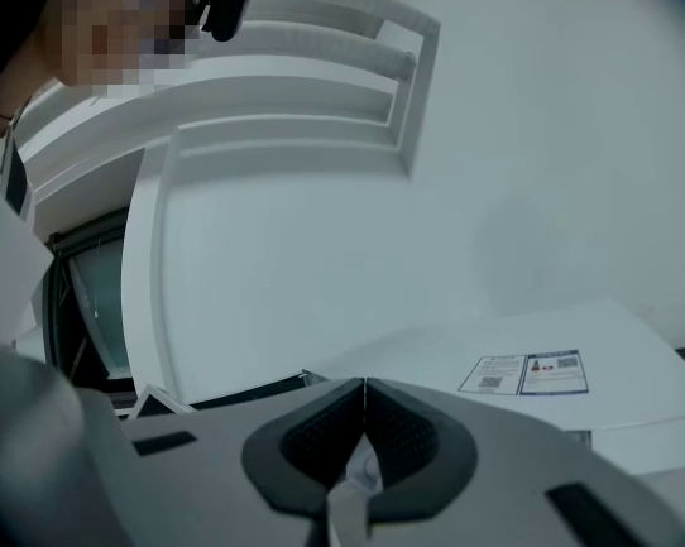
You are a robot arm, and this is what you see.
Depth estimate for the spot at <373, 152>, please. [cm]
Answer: 68.7
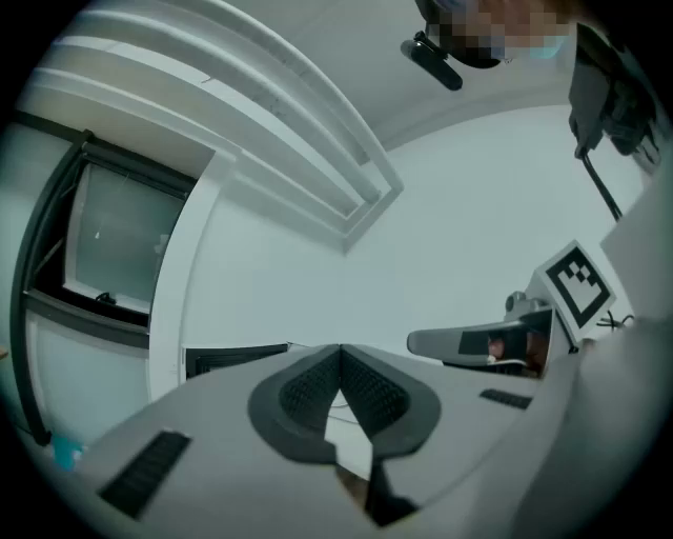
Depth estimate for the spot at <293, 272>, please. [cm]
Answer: 81.1
